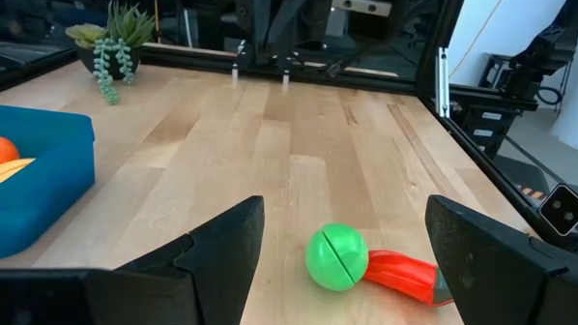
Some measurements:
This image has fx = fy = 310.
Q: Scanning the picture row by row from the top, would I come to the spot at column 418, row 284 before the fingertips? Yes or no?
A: no
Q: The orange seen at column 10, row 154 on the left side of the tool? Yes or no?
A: yes
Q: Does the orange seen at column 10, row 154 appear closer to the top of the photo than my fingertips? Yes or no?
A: yes
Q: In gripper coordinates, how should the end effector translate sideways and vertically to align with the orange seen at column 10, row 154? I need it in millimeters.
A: left 289 mm; down 38 mm
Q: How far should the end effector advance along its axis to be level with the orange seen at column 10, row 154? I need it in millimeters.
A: roughly 172 mm
